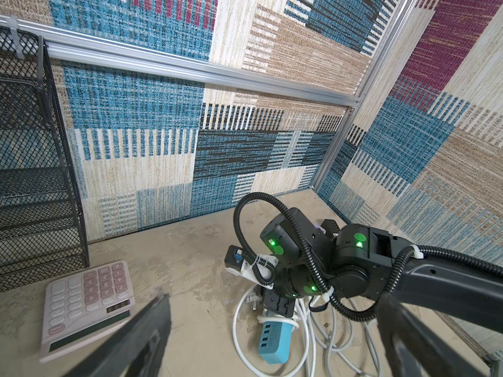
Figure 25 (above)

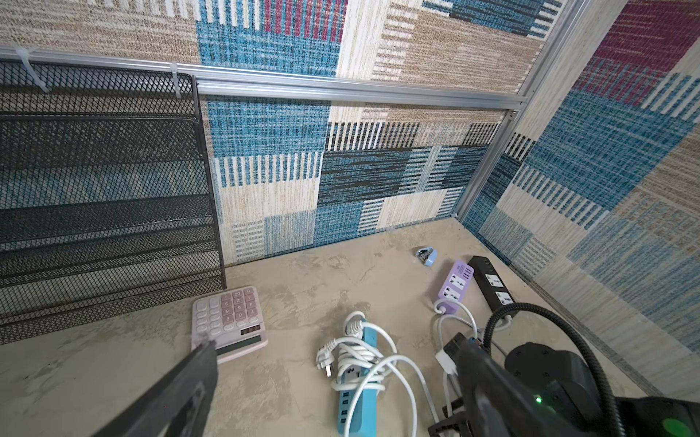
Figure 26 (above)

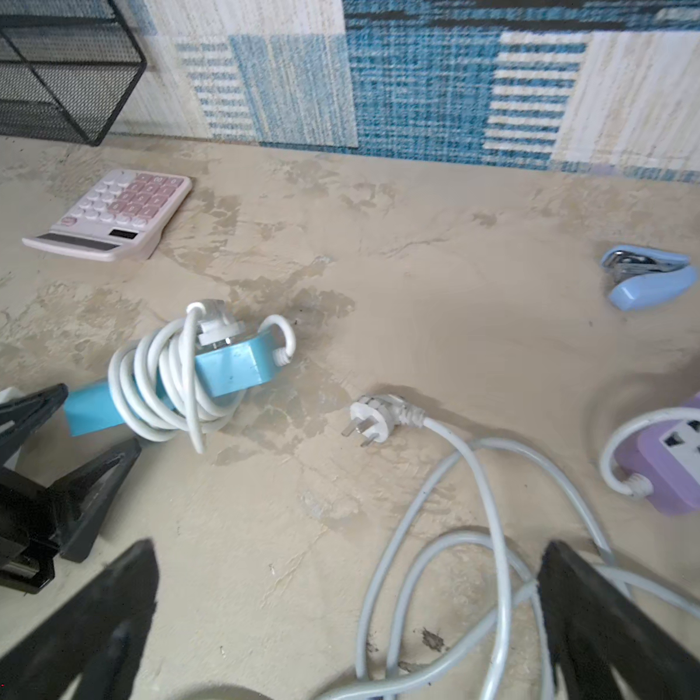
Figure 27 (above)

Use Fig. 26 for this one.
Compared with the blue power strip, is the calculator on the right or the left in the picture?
left
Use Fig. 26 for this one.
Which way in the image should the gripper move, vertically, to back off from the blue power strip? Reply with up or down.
up
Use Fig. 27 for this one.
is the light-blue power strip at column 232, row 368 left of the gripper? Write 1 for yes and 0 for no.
1
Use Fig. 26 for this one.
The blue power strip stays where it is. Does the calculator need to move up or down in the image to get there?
down
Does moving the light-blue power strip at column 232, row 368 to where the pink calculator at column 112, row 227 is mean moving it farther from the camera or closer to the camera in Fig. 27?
farther
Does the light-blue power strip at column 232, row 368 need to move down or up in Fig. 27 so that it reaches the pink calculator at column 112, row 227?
up
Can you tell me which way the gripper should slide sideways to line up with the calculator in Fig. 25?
left
